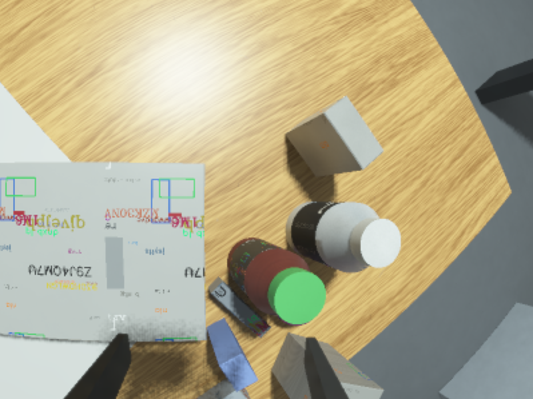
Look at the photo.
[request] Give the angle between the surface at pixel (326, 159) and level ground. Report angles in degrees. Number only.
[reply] 90
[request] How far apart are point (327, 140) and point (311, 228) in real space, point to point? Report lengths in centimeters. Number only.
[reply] 6.4
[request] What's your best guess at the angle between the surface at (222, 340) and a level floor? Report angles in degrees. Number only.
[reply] 90
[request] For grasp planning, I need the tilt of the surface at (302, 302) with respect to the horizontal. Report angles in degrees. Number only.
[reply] 0
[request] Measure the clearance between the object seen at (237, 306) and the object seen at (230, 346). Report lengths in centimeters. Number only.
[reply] 1.0
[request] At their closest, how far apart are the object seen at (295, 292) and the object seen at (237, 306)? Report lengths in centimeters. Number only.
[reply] 0.7
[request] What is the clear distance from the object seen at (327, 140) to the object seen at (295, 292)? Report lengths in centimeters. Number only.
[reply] 7.3
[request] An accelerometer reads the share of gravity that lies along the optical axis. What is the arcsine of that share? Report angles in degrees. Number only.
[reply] 75
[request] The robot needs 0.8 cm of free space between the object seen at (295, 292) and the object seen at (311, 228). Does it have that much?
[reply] yes
